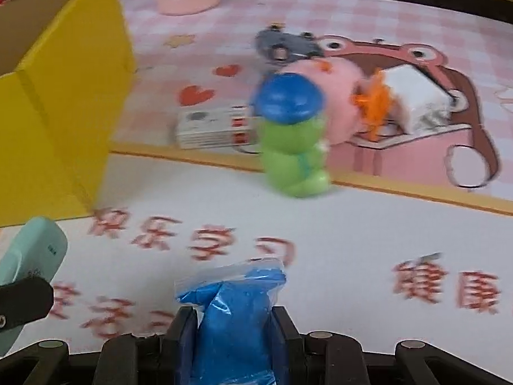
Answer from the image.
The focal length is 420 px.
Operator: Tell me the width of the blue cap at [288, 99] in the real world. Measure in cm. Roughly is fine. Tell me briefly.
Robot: Approximately 4 centimetres.
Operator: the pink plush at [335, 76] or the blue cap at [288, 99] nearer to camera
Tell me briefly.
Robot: Looks like the blue cap.
